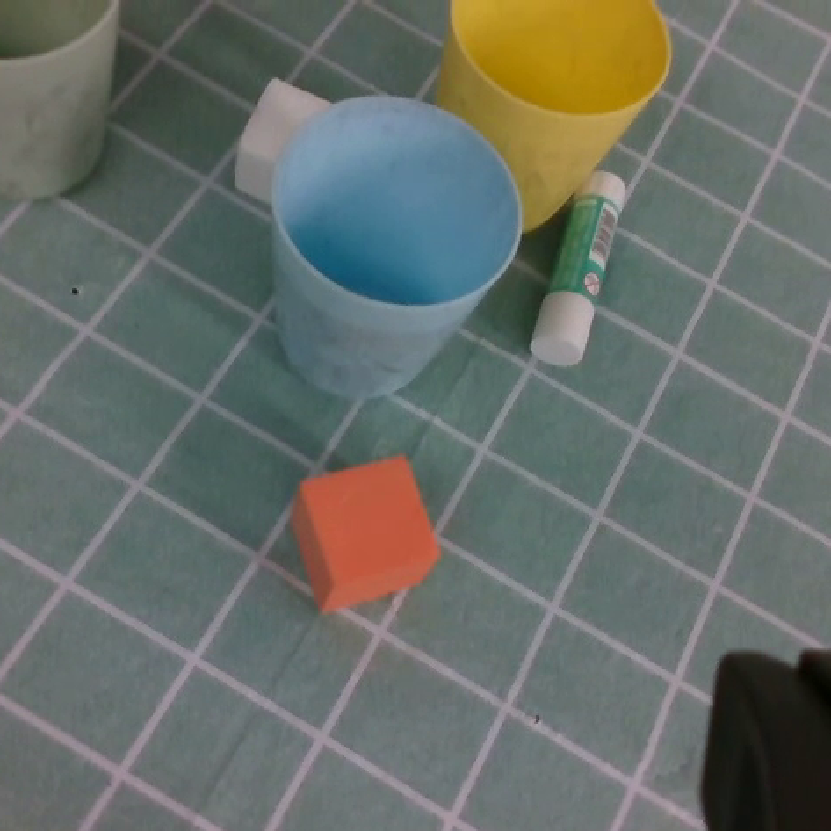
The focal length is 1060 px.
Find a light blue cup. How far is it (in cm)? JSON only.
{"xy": [396, 201], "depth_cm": 37.4}
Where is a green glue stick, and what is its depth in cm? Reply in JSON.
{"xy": [564, 324], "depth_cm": 40.3}
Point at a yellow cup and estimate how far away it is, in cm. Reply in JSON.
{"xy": [552, 78], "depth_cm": 42.3}
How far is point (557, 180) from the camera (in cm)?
39.4
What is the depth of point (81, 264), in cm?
39.8
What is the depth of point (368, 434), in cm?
39.1
